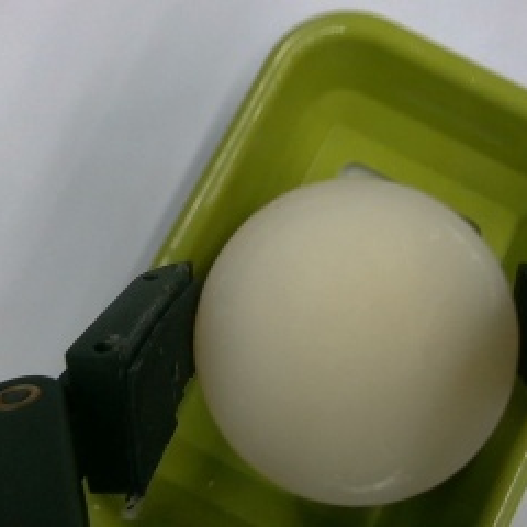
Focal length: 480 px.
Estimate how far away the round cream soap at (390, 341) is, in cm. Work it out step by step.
Actual span ≈ 5.5 cm
Edge pixels: (196, 341), (517, 341)
Apparent span = 517 - 196 = 321 px
Depth = focal length · actual span / apparent span = 480 · 5.5 / 321 = 8.2 cm
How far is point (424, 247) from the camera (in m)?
0.079
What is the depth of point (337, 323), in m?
0.077
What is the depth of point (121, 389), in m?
0.065
